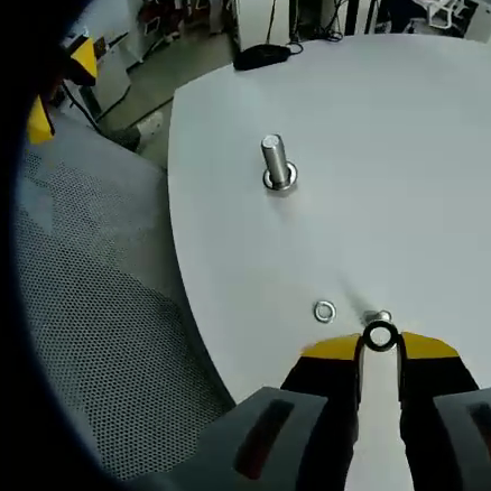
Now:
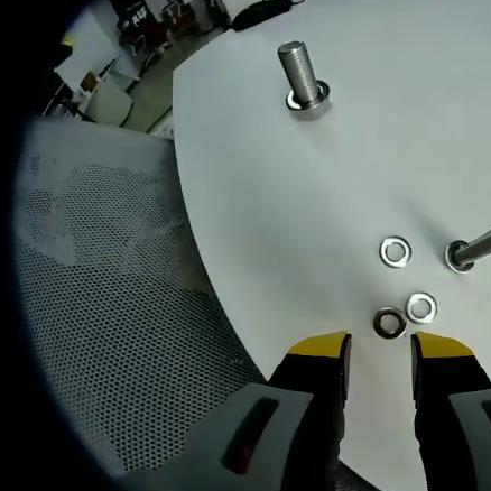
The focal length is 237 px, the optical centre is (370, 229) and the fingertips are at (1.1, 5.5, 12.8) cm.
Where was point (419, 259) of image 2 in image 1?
[343, 318]
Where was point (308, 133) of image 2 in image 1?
[277, 210]
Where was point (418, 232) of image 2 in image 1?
[346, 299]
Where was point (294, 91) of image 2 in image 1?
[270, 172]
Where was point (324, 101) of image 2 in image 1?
[293, 183]
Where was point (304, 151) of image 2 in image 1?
[272, 224]
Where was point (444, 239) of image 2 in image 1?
[365, 307]
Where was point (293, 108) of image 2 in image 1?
[267, 185]
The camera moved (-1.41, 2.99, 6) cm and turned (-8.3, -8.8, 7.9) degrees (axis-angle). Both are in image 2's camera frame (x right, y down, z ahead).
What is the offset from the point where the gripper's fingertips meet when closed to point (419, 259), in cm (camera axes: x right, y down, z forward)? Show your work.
In image 1: (343, 318)
Lens distortion: too large to triangulate
Depth by eye ~ 14.1 cm
Right of the camera = (x - centre x) * depth / focal length = (419 - 370) * 14.1 / 237 = 2.9 cm
Down from the camera = (y - centre y) * depth / focal length = (259 - 229) * 14.1 / 237 = 1.8 cm
Offset = (right, down, depth) - fingertips = (2.9, 1.8, 14.1) - (1.1, 5.5, 12.8) = (1.8, -3.7, 1.3) cm
Between the fingers? no
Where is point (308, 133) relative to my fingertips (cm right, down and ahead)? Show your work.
In image 1: (277, 210)
Lens distortion: too large to triangulate
Depth by eye ~ 16.9 cm
Right of the camera ~ -4.8 cm
Down from the camera ~ -7.4 cm
Offset = (right, down, depth) - fingertips = (-4.8, -7.4, 16.9) - (1.1, 5.5, 12.8) = (-5.9, -12.9, 4.1) cm
Between the fingers? no
